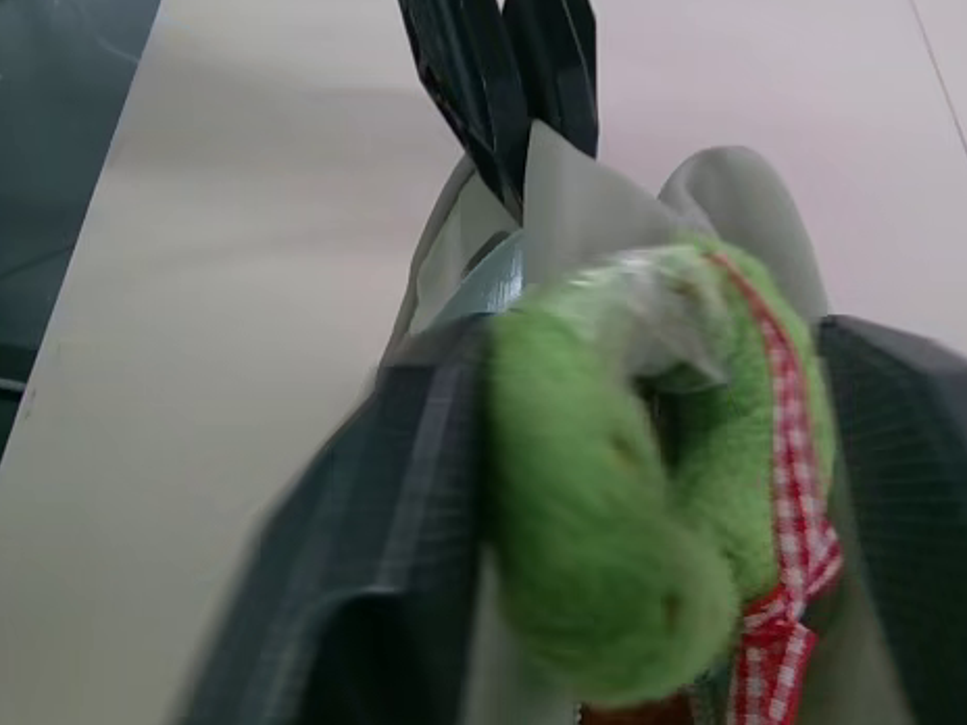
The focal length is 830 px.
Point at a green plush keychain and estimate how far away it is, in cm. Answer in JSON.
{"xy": [657, 555], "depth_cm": 7.8}
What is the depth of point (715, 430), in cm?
11.6
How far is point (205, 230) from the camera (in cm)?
29.0
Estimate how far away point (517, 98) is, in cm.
15.7
